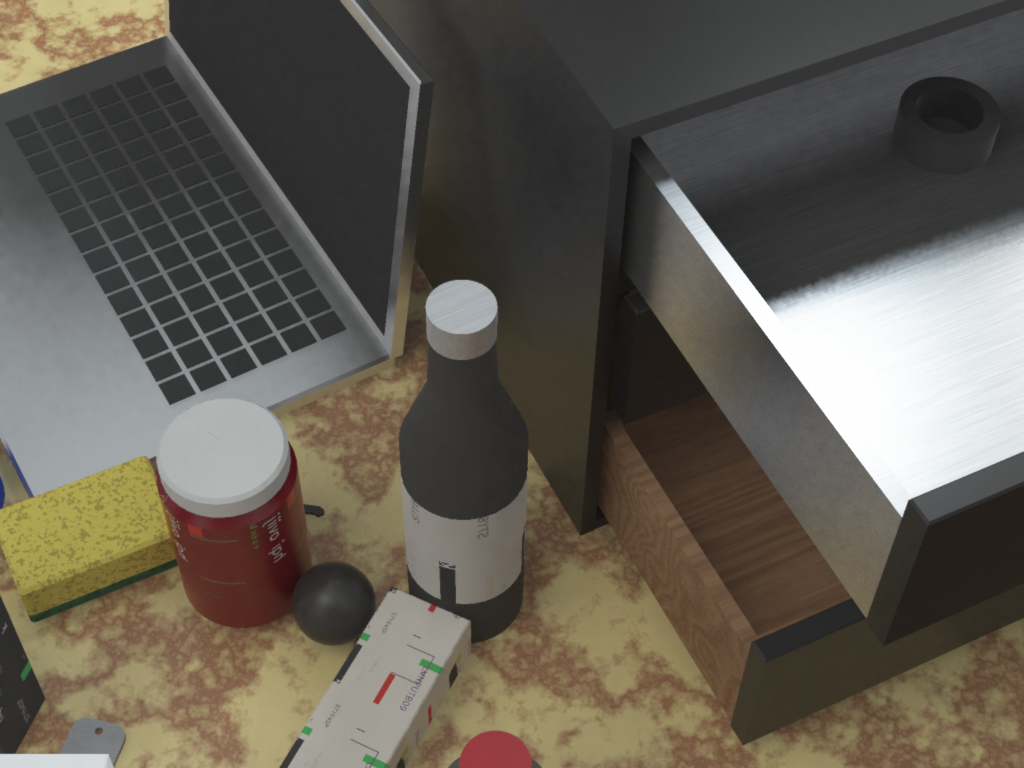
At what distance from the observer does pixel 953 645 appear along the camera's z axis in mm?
852

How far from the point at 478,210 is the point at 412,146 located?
51 mm

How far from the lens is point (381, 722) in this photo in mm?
803

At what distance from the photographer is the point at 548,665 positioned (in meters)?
0.86

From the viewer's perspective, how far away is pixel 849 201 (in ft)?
2.56

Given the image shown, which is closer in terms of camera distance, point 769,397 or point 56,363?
point 769,397

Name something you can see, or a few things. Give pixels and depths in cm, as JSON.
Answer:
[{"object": "bottle", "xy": [465, 469], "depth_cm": 75.2}, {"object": "laptop", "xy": [204, 226], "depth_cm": 103.0}]

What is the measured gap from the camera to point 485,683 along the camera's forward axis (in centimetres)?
85.3

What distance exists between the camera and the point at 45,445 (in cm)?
92.6

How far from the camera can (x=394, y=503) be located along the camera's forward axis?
92.0 cm

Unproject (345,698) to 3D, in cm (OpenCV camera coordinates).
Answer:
(-8.0, 15.1, 81.0)

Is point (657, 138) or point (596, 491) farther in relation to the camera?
point (596, 491)

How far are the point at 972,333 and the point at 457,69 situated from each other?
0.922 ft

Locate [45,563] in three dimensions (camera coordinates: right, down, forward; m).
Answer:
(-0.238, 0.091, 0.858)

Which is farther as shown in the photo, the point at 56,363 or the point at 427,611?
the point at 56,363

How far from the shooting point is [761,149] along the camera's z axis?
80.2cm

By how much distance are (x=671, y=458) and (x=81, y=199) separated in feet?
1.32

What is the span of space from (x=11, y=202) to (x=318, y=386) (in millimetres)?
245
